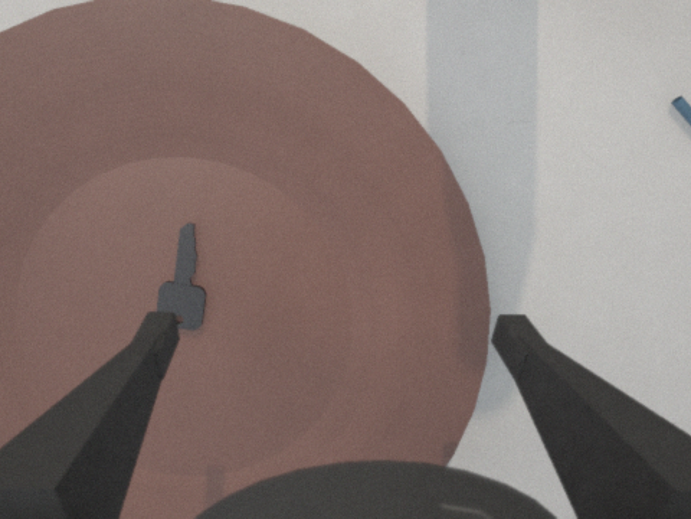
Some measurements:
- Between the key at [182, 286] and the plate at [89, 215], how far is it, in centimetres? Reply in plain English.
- The distance separating the plate at [89, 215] and the key at [182, 286] is roughly 4.8 cm.
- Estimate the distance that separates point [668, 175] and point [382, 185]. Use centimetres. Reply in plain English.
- The distance separating point [668, 175] and point [382, 185] is roughly 12.4 cm.
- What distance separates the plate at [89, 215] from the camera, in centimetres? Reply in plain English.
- In this image, the depth of the plate at [89, 215] is roughly 16.4 cm.
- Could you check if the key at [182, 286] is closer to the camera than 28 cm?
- Yes.
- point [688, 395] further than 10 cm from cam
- Yes.
